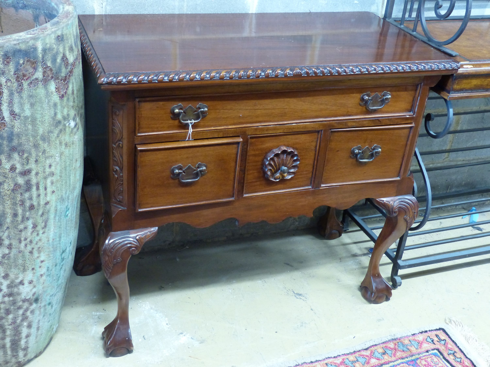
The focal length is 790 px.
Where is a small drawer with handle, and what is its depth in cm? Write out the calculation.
Pixel: (186, 173)
Edge pixels: (136, 183), (238, 161)
Size in pixels = sqrt((238 - 136)^2 + (183 - 161)^2) = 104 px
Physical size: about 26.1 cm
Depth = focal length * physical size / size in pixels = 790 * 26.1 / 104 = 198.3 cm
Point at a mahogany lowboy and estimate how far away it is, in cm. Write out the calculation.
Pixel: (247, 127)
Edge pixels: (88, 156), (456, 68)
Size in pixels = sqrt((456 - 88)^2 + (156 - 68)^2) = 378 px
Physical size: about 97.4 cm
Depth = focal length * physical size / size in pixels = 790 * 97.4 / 378 = 203.6 cm
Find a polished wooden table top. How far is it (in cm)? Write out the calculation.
Pixel: (250, 47)
Edge pixels: (82, 41), (455, 65)
Size in pixels = sqrt((455 - 82)^2 + (65 - 41)^2) = 374 px
Physical size: about 97.4 cm
Depth = focal length * physical size / size in pixels = 790 * 97.4 / 374 = 205.7 cm
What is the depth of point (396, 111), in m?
2.11
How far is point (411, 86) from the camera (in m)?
2.08
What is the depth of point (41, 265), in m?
1.99
